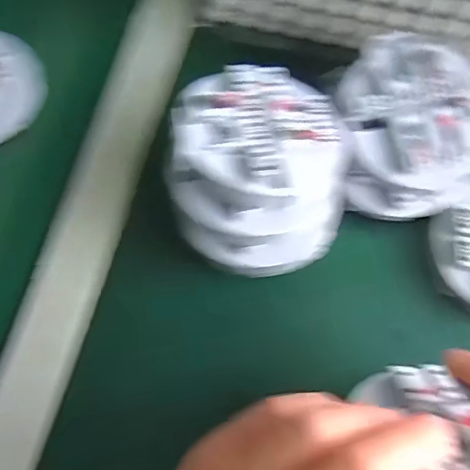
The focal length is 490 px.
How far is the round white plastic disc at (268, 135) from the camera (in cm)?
29.8
